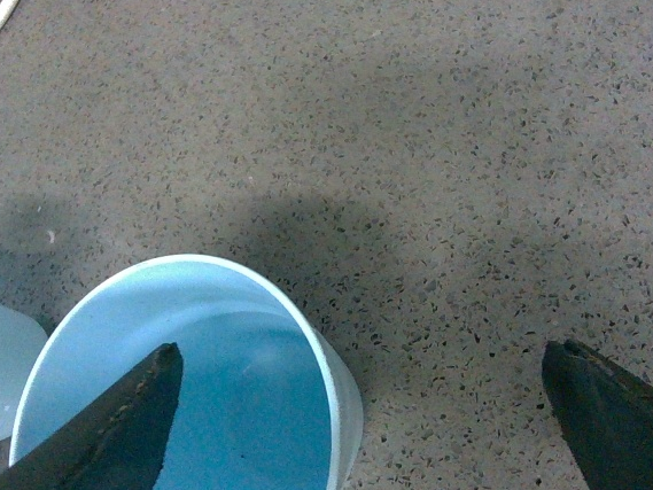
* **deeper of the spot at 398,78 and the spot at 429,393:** the spot at 398,78
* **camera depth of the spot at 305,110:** 8.5 in
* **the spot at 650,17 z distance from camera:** 7.4 in
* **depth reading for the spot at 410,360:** 6.7 in
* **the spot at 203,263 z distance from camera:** 4.3 in
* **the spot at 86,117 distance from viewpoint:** 9.8 in
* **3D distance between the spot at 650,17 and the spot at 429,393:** 6.9 in
